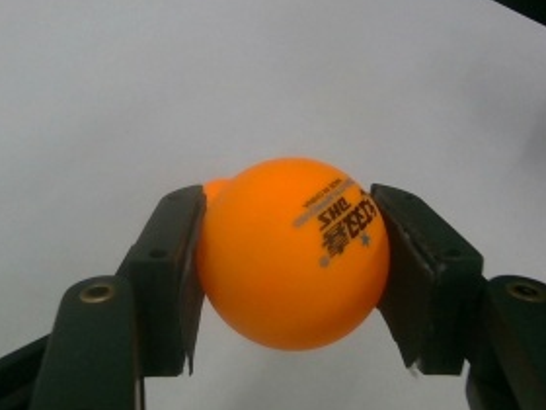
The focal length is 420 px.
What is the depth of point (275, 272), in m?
0.066
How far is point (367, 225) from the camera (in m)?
0.072
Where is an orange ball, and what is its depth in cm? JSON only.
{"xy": [293, 248], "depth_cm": 6.5}
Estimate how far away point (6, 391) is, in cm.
6.3
